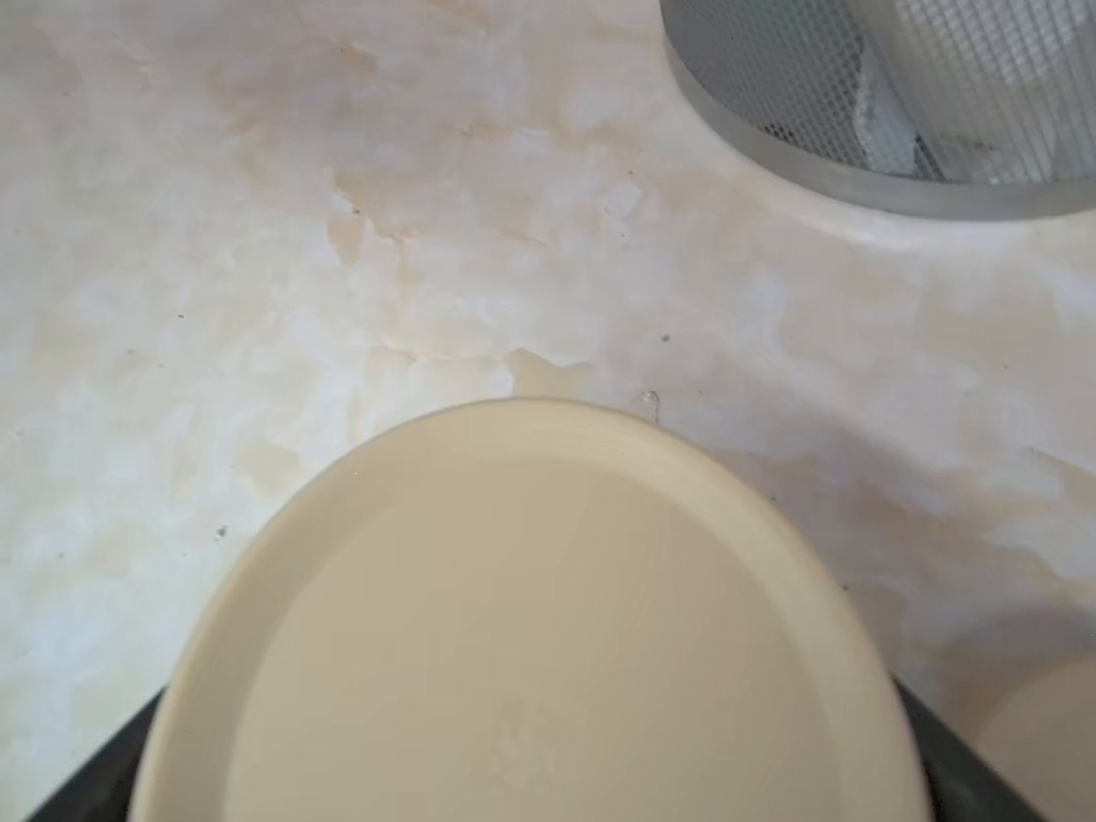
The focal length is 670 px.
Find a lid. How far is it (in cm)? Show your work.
Location: (531, 701)
Opposite edges: (178, 668), (881, 668)
Span in the image = 881 - 178 = 703 px
Actual span ≈ 7.6 cm
Distance from the camera = focal length * actual span / span in the image = 670 * 7.6 / 703 = 7.2 cm
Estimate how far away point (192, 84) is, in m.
0.358
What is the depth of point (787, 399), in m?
0.207
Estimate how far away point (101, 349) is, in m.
0.276
